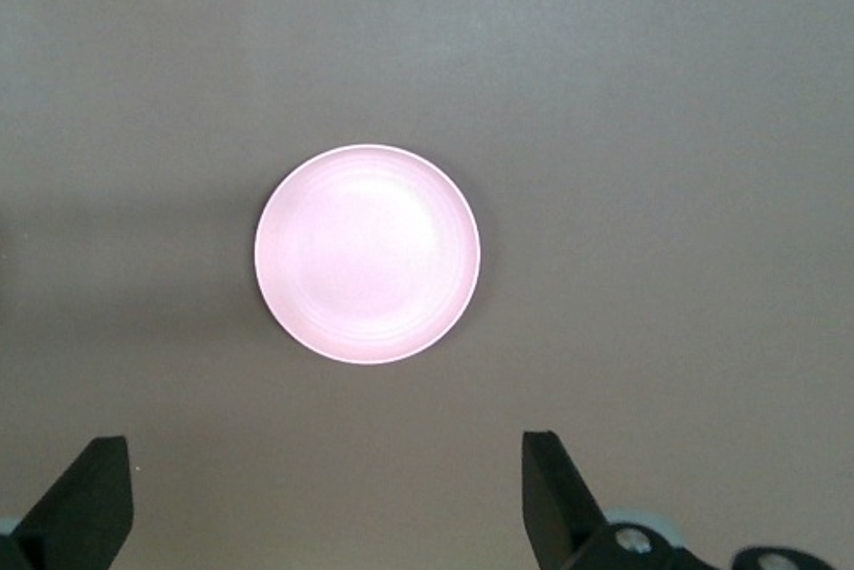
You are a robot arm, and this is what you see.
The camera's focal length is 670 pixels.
Would you mind estimating how wide the pink plate is? 19.7 centimetres
How far back from the lens is the pink plate? 59.8 centimetres
